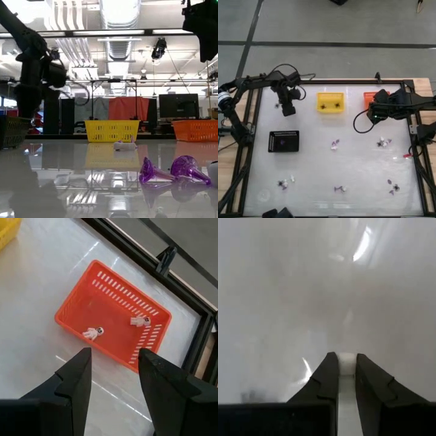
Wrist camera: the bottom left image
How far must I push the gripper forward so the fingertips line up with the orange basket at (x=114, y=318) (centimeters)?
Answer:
~23.1 cm
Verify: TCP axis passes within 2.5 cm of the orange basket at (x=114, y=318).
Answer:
No
